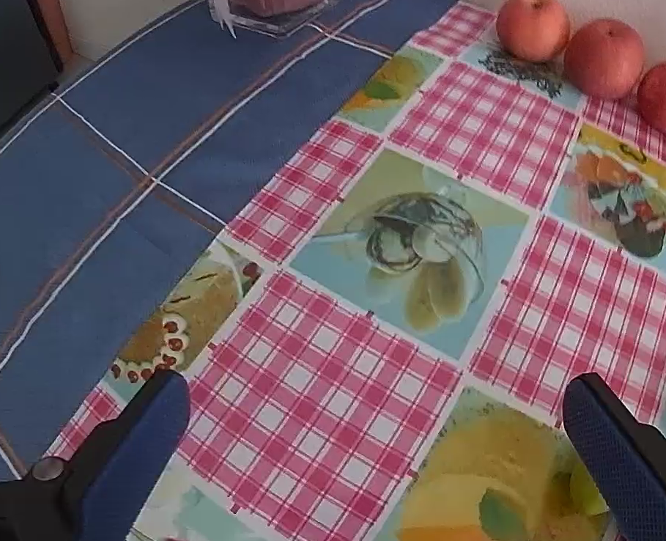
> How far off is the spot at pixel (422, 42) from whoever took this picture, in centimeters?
Close to 36.6 centimeters.
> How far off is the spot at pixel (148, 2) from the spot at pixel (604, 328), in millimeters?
Best guess: 1067 millimeters.
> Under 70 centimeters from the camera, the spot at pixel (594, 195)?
Yes
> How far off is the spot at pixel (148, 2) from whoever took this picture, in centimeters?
Somewhere near 84.0 centimeters.
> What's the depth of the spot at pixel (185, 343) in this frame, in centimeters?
It's about 24.3 centimeters away.
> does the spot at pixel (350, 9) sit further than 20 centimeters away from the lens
Yes
